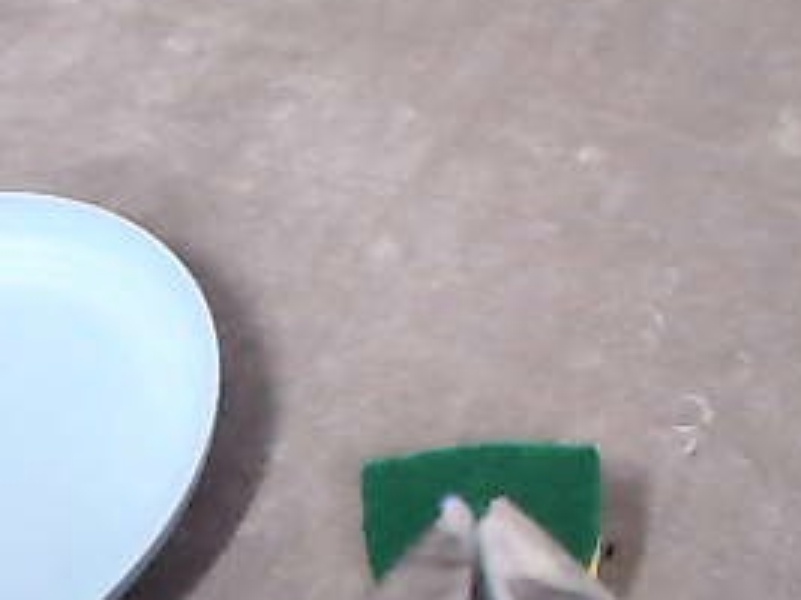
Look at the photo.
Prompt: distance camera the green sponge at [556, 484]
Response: about 369 mm

